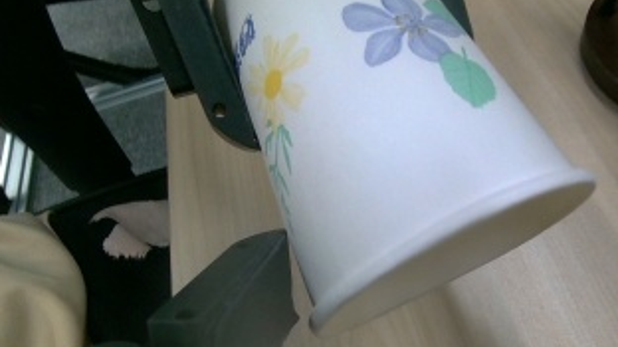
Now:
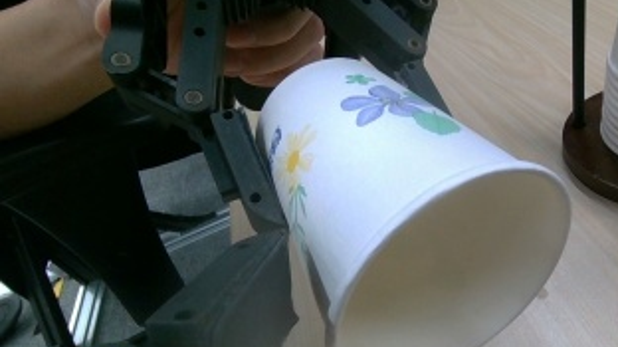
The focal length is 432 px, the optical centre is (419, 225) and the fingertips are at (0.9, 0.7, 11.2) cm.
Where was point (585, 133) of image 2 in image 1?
[612, 23]
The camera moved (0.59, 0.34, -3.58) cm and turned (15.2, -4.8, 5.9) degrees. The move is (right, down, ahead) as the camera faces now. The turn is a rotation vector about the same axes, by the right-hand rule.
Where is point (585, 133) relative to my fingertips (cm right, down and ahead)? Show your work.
In image 1: (612, 23)
Lens distortion: small
With the camera's turn undone = (612, 23) rotated by (-15.2, 4.8, -5.9) degrees = (622, 126)
Shift in x = 622 − 585 = 37 px
Pixels from centre = 622 − 419 = 203 px
Depth = (focal length × move right − pixels from centre × move ahead) ÷ shift = (432 × 0.59 − 203 × (-3.58)) ÷ 37 = (254.88 − (-726.74)) ÷ 37 = 981.62 ÷ 37 = 26.5 cm
Right of the camera = (x − centre x) × depth ÷ focal length = (585 − 419) × 26.5 ÷ 432 = 10.2 cm
Down from the camera = (y − centre y) × depth ÷ focal length = (133 − 225) × 26.5 ÷ 432 = -5.6 cm
Offset = (right, down, depth) − fingertips = (10.2, -5.6, 26.5) − (0.9, 0.7, 11.2) = (9.3, -6.3, 15.3) cm
Between the fingers? no
